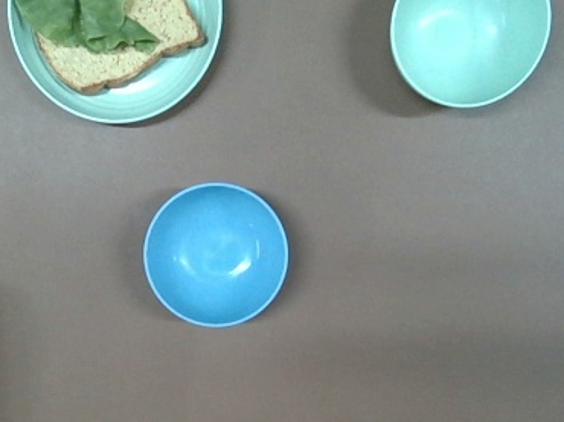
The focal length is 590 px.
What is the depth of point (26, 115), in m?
0.587
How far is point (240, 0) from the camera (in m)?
0.557
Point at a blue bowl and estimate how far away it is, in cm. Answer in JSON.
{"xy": [217, 255], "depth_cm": 59.8}
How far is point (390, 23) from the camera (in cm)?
50.8
